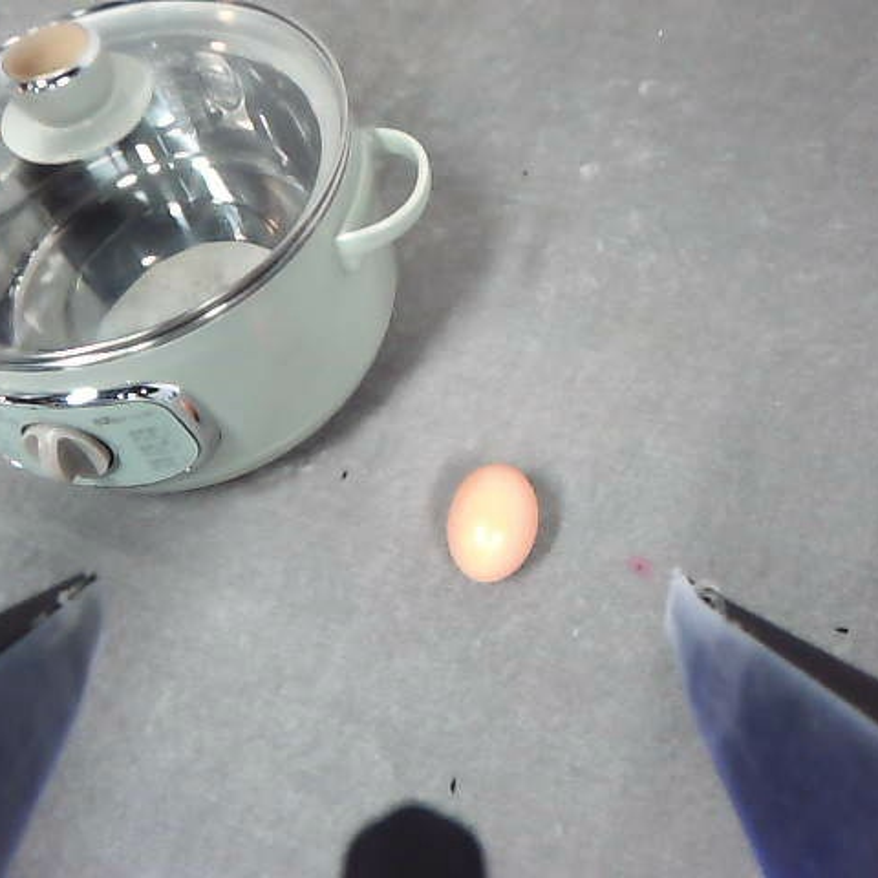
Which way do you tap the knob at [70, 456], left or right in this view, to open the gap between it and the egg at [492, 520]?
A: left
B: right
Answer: A
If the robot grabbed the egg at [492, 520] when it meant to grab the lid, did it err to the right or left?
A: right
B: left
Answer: A
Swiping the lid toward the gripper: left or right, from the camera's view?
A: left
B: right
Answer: B
